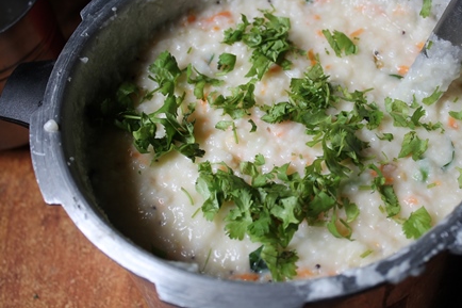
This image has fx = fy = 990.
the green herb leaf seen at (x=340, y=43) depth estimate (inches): 15.4
